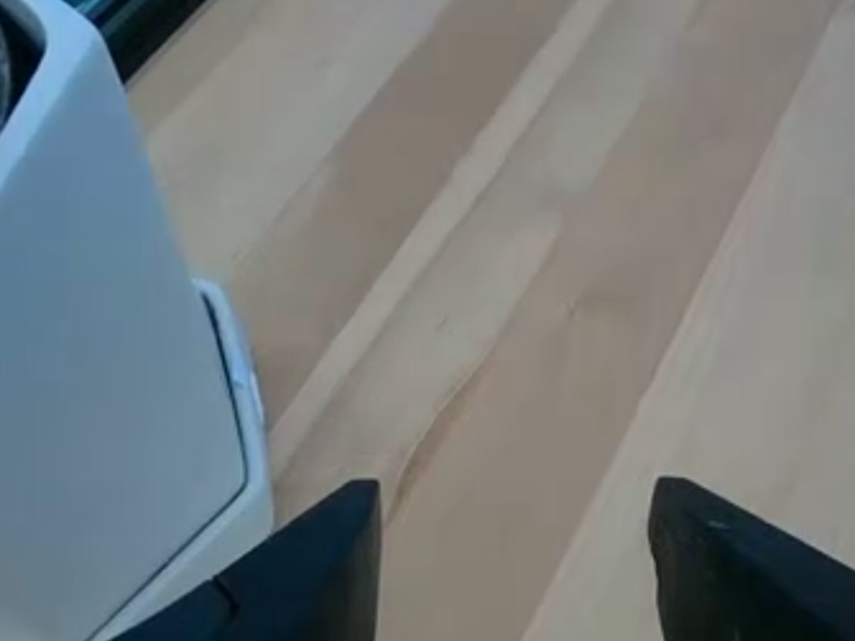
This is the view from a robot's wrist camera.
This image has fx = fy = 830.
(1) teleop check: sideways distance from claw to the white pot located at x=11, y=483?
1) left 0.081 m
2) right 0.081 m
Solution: 1)
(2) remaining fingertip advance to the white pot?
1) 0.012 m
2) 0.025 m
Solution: 2)
